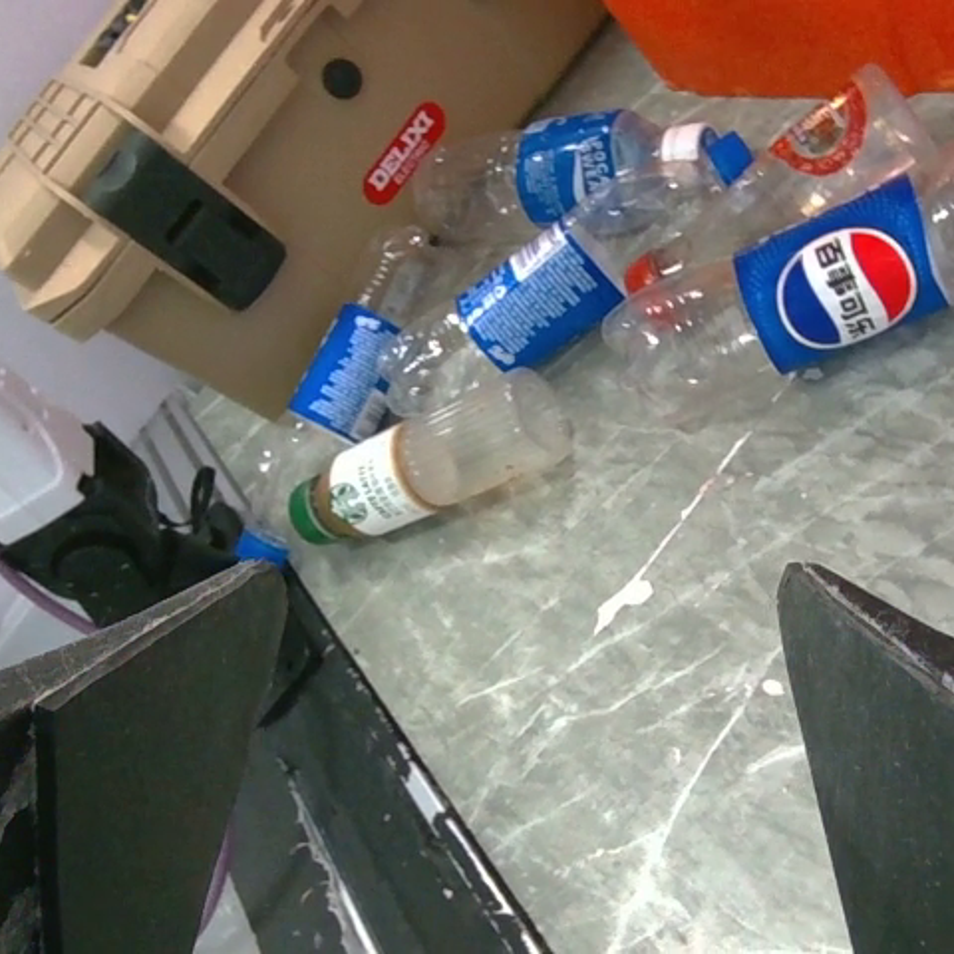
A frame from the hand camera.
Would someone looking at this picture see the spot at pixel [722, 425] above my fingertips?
Yes

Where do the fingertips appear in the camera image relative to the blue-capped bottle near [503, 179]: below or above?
Below

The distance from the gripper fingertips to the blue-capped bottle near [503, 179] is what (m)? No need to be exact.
Approximately 0.42 meters

